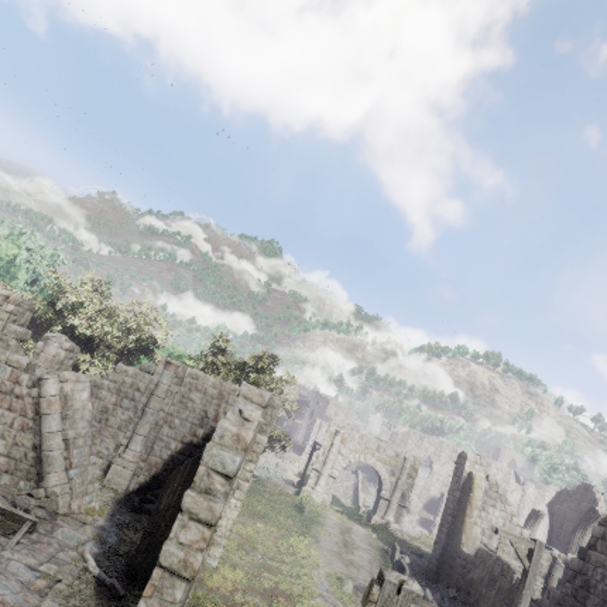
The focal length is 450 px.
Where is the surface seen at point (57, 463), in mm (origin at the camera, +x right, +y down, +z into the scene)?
(-8226, 5433, 14692)

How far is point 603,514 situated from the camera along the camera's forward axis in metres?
27.9

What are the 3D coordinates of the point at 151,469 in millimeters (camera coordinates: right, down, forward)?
(-6865, 7615, 19868)

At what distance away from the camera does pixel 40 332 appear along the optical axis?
2711cm

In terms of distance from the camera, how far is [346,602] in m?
15.1

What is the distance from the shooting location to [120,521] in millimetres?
15313

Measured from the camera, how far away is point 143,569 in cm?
1146

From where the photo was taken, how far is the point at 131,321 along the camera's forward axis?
89.1ft

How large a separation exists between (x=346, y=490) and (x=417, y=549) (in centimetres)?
1616

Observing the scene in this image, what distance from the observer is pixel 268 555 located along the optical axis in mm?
17228

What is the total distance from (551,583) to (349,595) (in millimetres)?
9717

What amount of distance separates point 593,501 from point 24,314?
112 feet

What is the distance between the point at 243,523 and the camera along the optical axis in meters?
20.5

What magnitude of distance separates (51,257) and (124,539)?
1101 inches

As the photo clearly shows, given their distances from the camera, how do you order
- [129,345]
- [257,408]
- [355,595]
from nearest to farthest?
[257,408] → [355,595] → [129,345]

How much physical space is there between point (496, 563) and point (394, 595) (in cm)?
1960

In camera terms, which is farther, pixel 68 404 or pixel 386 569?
pixel 68 404

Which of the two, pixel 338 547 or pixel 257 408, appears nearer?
pixel 257 408

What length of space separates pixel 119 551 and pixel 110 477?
266 inches

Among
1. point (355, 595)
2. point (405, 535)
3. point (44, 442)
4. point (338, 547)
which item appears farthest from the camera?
point (405, 535)

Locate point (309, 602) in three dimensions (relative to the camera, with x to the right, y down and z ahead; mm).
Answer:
(208, 9832, 13972)

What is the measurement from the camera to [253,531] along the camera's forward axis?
63.7 feet

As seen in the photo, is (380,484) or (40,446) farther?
(380,484)
